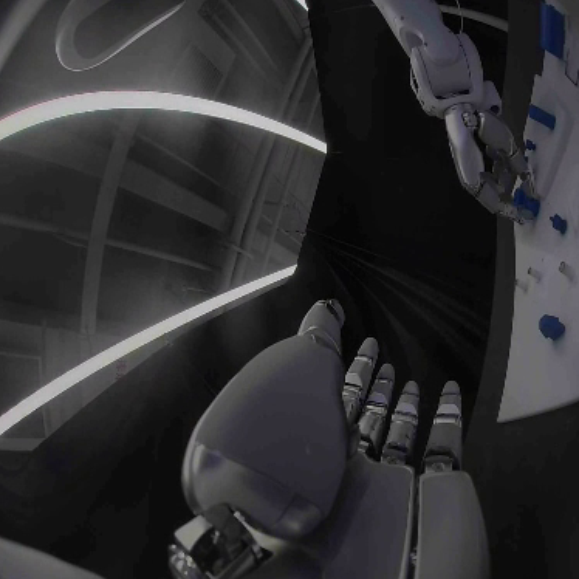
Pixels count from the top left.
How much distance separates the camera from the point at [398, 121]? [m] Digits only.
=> 0.828
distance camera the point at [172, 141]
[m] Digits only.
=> 1.766
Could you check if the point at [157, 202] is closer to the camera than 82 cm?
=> Nope
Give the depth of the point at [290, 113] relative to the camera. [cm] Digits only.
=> 265.5
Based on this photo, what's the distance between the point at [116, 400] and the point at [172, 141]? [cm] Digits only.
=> 198.3
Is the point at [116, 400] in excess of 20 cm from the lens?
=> Yep
